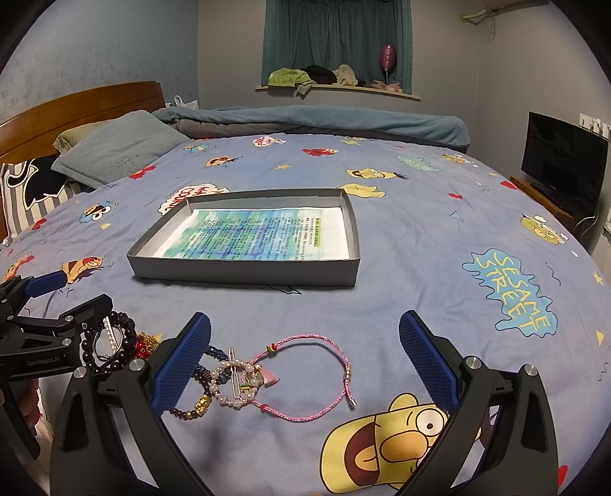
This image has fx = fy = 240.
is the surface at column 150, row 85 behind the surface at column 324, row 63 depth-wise No.
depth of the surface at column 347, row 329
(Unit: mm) 193 mm.
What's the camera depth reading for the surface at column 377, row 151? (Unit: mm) 797 mm.
